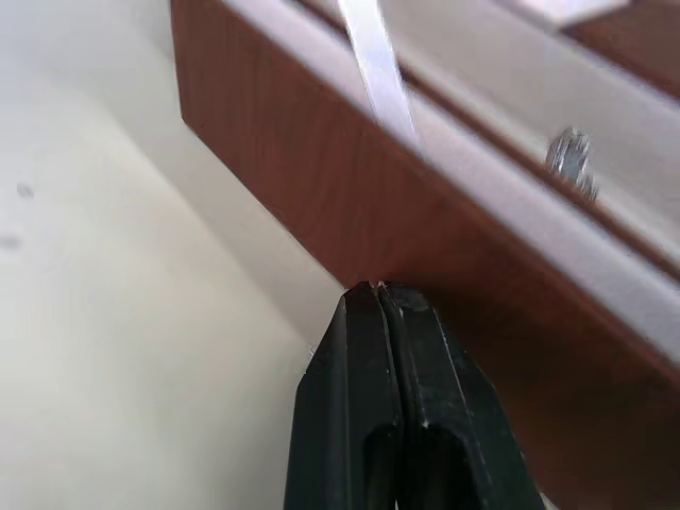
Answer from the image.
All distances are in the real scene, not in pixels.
### Please estimate how far the point at (x=378, y=179) lies from the point at (x=568, y=373).
1.9 inches

### Please estimate how far the point at (x=241, y=469) lies from the point at (x=162, y=228).
2.7 inches

### Please estimate how far the point at (x=370, y=151) lies from the point at (x=354, y=259).
1.2 inches

### Which one is deeper in the image, the point at (x=568, y=373) or the point at (x=354, y=259)?
the point at (x=354, y=259)

